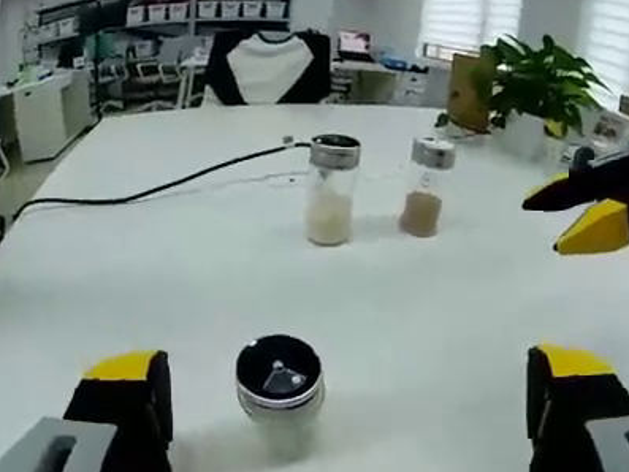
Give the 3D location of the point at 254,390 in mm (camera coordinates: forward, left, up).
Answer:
(145, 30, -73)

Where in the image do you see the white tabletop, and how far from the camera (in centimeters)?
[436,322], 30.2 centimeters

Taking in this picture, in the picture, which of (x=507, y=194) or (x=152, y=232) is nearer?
(x=152, y=232)

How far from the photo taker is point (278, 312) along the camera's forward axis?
307 mm

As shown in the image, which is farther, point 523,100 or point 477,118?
point 477,118

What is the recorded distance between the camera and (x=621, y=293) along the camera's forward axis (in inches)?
12.44

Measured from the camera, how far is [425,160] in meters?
0.377

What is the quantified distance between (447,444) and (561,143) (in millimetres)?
879

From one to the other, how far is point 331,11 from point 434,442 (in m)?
5.315

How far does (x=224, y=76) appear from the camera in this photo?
1092 mm

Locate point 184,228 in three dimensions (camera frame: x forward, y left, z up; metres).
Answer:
(0.412, 0.169, 0.007)

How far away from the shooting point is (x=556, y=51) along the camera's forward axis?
2.001 feet

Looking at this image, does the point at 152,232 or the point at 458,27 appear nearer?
the point at 152,232

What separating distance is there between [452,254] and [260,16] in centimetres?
485.5

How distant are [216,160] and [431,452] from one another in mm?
573

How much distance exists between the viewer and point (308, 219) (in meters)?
0.401

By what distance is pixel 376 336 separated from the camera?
28.7cm

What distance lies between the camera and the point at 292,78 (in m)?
1.090
